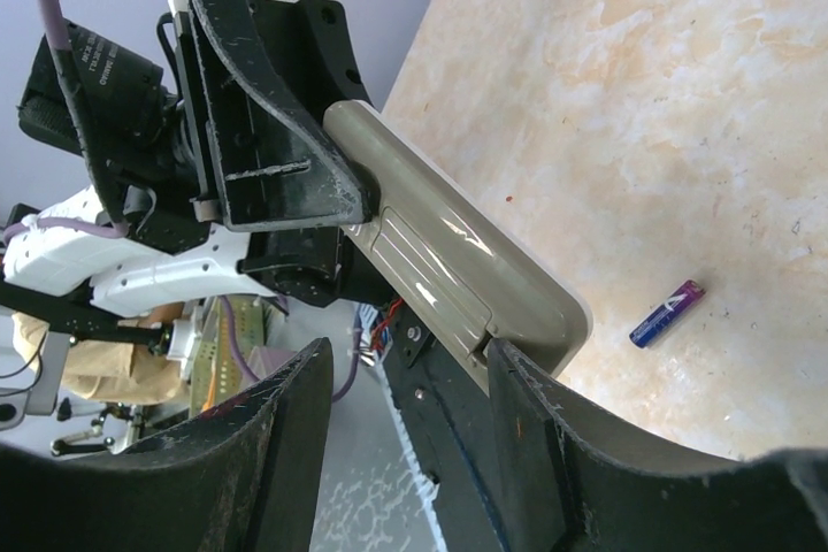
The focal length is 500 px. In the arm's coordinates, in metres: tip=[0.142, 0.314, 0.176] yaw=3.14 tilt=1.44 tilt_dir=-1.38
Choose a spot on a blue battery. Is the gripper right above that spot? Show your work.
Blue battery: at (687, 296)
Going straight down, the gripper lands at: (709, 411)
Gap right in the picture ≈ 0.009 m (as if seen from straight overhead; perspective puts the point's pixel left of the landing spot)
Gap up in the picture ≈ 0.053 m
Picture right, in the arm's axes = (cos(yaw), sin(yaw)) = (cos(3.14), sin(3.14)) = (-1.000, 0.002)
Picture up, in the arm's axes = (-sin(yaw), cos(yaw)) = (-0.002, -1.000)
Move = gap right * picture right + gap up * picture up = 0.009 * (-1.000, 0.002) + 0.053 * (-0.002, -1.000) = (-0.009, -0.053) m
Target = tip + move = (0.142, 0.314) + (-0.009, -0.053) = (0.133, 0.261) m
Length of the move = sqrt((-0.009)^2 + (-0.053)^2) = 0.054 m
Lined up (within 0.02 m)? 0.054 >= 0.02, so no
